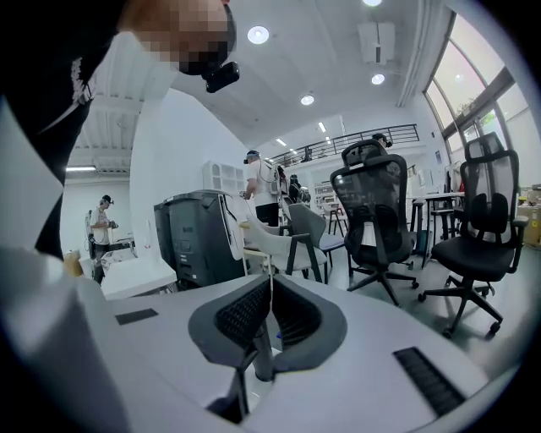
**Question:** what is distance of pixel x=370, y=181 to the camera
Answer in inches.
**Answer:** 25.1 inches

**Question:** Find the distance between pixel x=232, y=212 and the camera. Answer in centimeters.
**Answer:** 143.7 centimeters

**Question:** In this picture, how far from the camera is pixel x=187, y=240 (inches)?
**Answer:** 40.2 inches

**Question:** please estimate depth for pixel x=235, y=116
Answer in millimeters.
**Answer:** 5394 millimeters

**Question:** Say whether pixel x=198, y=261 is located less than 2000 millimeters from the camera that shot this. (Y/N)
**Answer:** Y

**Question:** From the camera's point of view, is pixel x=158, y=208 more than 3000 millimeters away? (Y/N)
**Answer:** N

